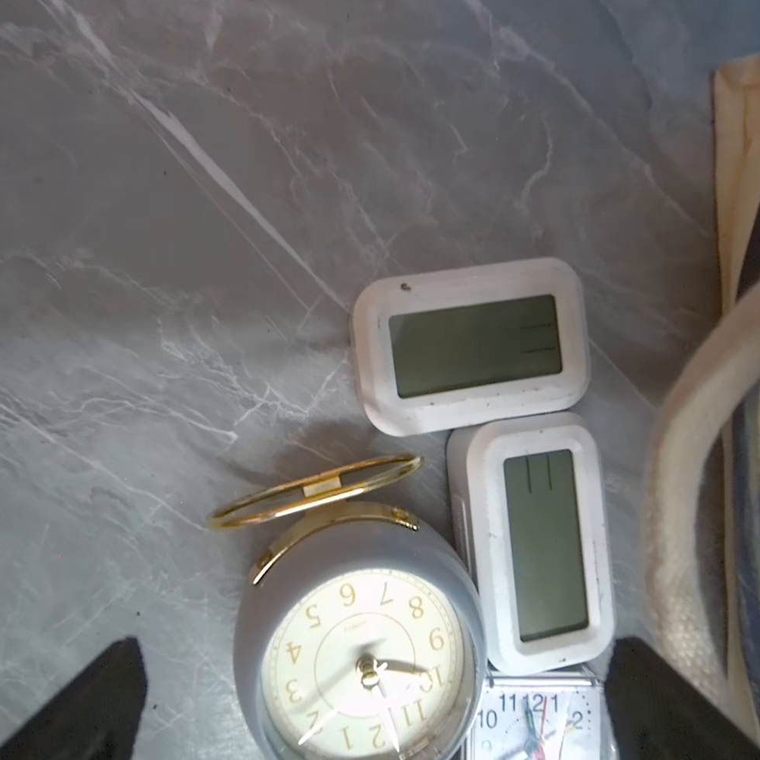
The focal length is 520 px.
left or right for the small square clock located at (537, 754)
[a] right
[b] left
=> a
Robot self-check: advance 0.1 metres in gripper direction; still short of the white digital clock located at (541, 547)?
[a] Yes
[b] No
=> b
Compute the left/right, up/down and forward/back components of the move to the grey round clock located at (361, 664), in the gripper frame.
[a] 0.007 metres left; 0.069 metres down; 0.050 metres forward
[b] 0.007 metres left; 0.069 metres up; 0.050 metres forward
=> a
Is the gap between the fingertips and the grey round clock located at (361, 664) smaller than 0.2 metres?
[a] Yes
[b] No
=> a
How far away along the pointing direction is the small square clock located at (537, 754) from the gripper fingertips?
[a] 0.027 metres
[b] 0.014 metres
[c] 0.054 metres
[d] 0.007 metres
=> c
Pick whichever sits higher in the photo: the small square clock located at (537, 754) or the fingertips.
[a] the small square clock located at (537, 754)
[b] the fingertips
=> b
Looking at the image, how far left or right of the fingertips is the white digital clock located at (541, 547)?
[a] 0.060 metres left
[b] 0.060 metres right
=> b
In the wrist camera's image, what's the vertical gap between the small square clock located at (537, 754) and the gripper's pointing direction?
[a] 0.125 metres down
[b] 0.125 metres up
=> a
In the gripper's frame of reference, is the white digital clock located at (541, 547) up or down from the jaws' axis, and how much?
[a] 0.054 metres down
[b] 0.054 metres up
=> a
